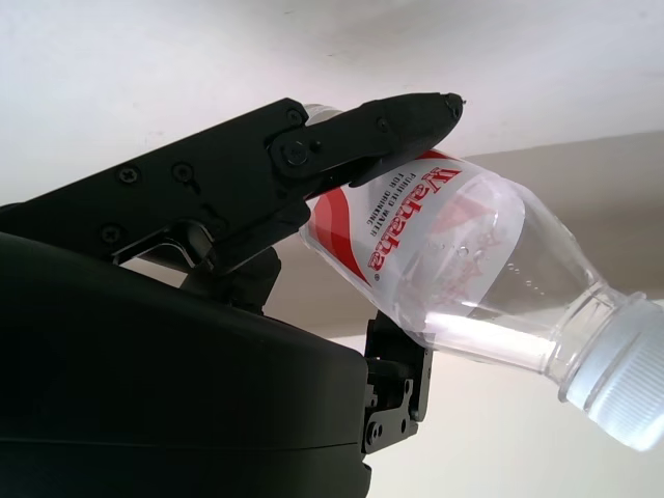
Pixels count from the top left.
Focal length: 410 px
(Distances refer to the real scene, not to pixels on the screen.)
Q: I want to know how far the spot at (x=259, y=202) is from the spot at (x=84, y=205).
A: 30 mm
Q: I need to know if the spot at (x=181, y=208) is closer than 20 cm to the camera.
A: yep
